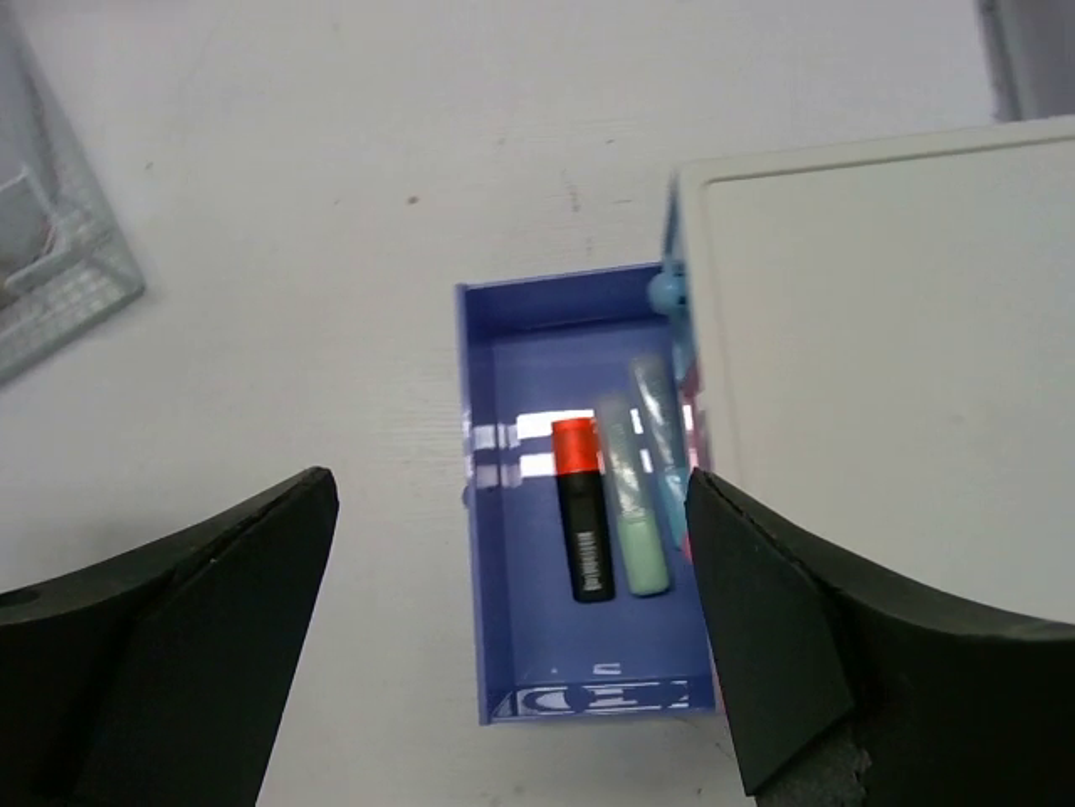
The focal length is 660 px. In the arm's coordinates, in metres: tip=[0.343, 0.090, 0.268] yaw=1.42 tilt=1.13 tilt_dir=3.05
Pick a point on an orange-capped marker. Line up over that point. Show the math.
Orange-capped marker: at (582, 528)
Spot straight below the gripper: (579, 539)
Offset right in the image ≈ 0.001 m
Offset up in the image ≈ 0.005 m
Image right, in the arm's axes = (cos(yaw), sin(yaw)) = (cos(1.42), sin(1.42)) = (0.150, 0.989)
Image up, in the arm's axes = (-sin(yaw), cos(yaw)) = (-0.989, 0.150)
Move = offset right · image right + offset up · image up = 0.001 · (0.150, 0.989) + 0.005 · (-0.989, 0.150) = (-0.005, 0.002) m
New position = tip + move = (0.343, 0.090) + (-0.005, 0.002) = (0.338, 0.092) m
Distance to move = √((-0.005)² + 0.002²) = 0.005 m
Already lined up (within 0.02 m)? 0.005 < 0.02, so yes
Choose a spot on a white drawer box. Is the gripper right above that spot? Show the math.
White drawer box: at (874, 337)
Spot straight below the gripper: (579, 539)
Offset right in the image ≈ 0.119 m
Offset up in the image ≈ 0.066 m
Image right, in the arm's axes = (cos(yaw), sin(yaw)) = (cos(1.42), sin(1.42)) = (0.150, 0.989)
Image up, in the arm's axes = (-sin(yaw), cos(yaw)) = (-0.989, 0.150)
Move = offset right · image right + offset up · image up = 0.119 · (0.150, 0.989) + 0.066 · (-0.989, 0.150) = (-0.047, 0.128) m
New position = tip + move = (0.343, 0.090) + (-0.047, 0.128) = (0.296, 0.218) m
Distance to move = √((-0.047)² + 0.128²) = 0.136 m
Lined up (within 0.02 m)? 0.136 ≥ 0.02, so no
